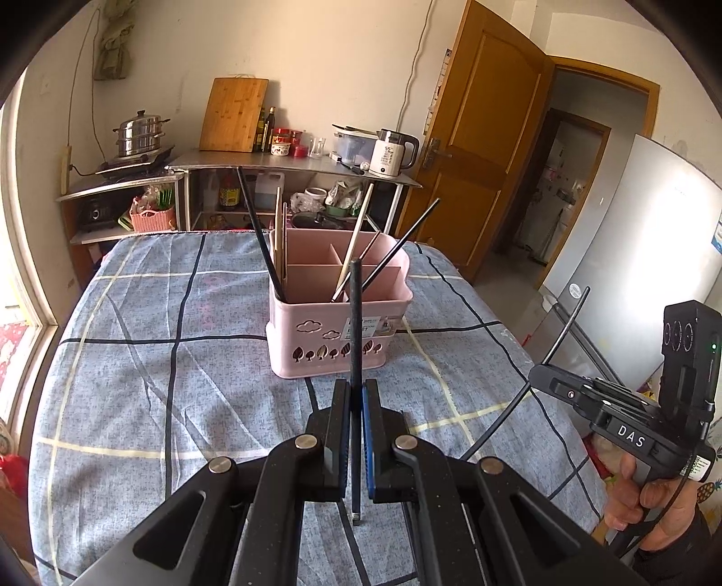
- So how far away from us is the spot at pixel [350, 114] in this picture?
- 131.0 centimetres
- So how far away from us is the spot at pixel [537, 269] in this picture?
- 310.8 centimetres
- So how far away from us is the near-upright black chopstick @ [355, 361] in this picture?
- 11.9 centimetres
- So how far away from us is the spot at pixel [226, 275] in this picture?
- 42.4 centimetres
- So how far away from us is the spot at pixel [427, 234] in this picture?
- 163.7 centimetres
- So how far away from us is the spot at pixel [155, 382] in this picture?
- 25.1 centimetres
